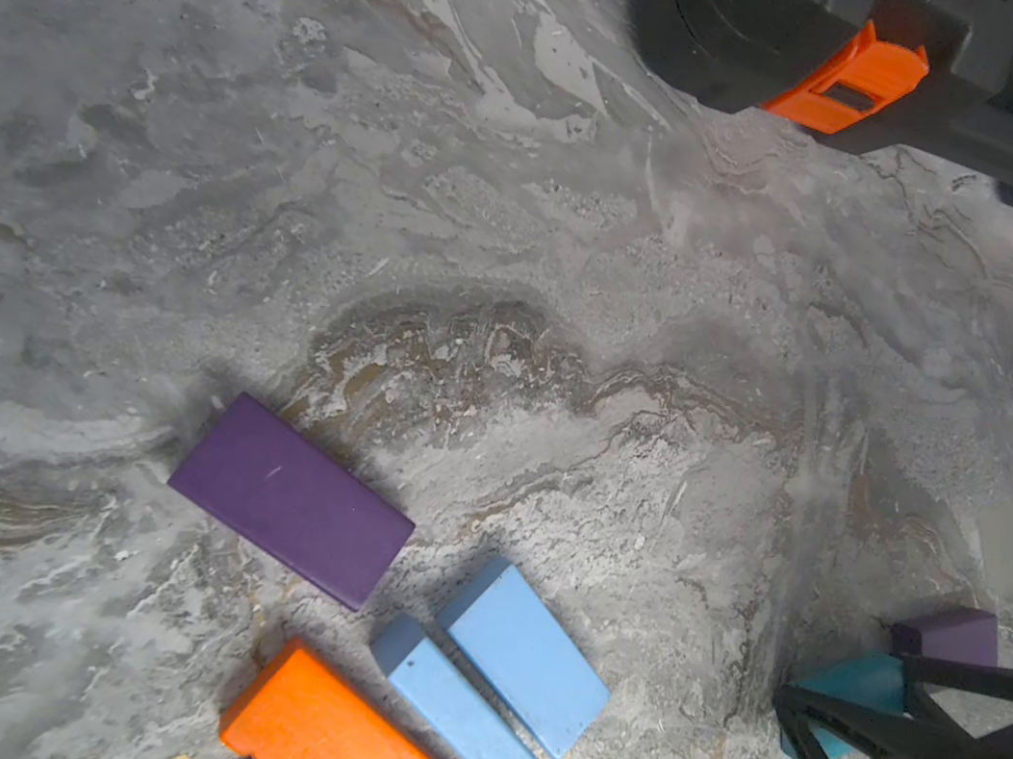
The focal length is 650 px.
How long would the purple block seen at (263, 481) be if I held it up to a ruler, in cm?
5.8 cm.
